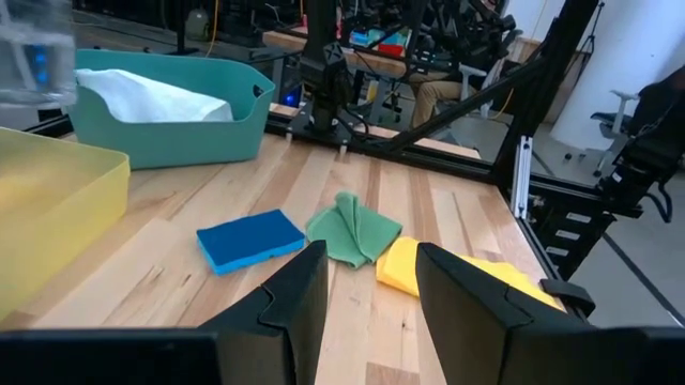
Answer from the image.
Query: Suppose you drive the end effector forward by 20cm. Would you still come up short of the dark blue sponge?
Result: Yes.
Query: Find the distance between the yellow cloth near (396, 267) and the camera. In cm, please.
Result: 41.5cm.
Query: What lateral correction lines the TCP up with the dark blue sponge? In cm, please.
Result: Left: 10.9cm.
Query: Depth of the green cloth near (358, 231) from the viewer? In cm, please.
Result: 44.8cm.
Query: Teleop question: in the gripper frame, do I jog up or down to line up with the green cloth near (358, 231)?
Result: Down.
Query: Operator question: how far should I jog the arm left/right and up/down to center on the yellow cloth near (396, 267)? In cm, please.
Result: Right: 5.1cm; down: 16.6cm.
